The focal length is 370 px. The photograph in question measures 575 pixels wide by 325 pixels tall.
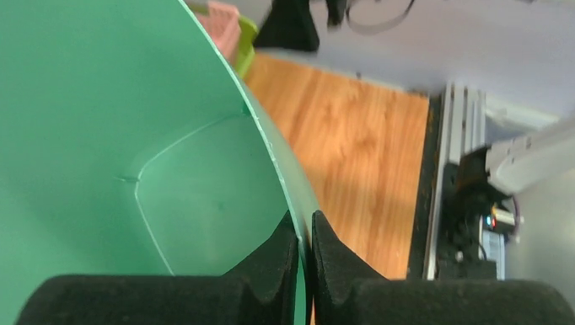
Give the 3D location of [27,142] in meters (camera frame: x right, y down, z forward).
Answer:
(-0.156, -0.012, 0.224)

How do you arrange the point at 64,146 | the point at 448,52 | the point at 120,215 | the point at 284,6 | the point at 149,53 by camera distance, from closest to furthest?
the point at 149,53 → the point at 64,146 → the point at 120,215 → the point at 284,6 → the point at 448,52

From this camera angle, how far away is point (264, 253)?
97 millimetres

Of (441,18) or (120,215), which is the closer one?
(120,215)

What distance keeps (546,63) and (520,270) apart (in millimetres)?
410

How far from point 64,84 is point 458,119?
0.731m

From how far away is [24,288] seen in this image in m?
0.211

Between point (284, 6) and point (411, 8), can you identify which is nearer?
point (284, 6)

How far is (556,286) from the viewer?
1.890 feet

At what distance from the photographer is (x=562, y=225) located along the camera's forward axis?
25.00 inches

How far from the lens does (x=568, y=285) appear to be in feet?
1.901

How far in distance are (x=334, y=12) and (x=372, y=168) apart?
1.240 ft

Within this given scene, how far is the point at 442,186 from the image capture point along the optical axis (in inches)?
26.18

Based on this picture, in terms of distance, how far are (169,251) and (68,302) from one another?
253 mm

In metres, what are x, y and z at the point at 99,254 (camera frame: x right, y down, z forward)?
(-0.126, 0.062, 0.248)

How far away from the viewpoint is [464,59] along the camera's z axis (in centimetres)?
74.0

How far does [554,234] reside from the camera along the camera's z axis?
0.625 metres

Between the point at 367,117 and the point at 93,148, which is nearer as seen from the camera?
the point at 93,148

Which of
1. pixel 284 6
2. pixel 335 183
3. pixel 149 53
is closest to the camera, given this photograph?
pixel 149 53

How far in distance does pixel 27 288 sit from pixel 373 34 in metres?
0.726

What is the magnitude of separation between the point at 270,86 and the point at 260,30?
0.394 meters

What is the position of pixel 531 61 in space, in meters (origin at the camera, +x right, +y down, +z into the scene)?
(0.486, -0.201, 0.698)

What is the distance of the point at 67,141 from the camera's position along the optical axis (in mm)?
241
